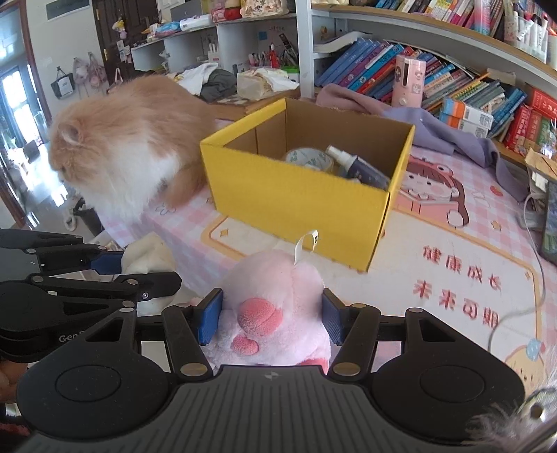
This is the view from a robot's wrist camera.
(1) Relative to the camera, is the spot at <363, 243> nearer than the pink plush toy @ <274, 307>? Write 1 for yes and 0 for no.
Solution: 0
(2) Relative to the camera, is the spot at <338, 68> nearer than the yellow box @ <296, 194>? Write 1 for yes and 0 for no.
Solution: 0
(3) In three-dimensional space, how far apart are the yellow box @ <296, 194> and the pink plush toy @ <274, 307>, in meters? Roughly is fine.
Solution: 0.18
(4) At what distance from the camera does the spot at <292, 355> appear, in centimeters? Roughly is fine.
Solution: 11
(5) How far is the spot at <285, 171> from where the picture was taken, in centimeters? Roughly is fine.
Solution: 26
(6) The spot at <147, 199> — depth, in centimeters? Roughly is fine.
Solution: 39
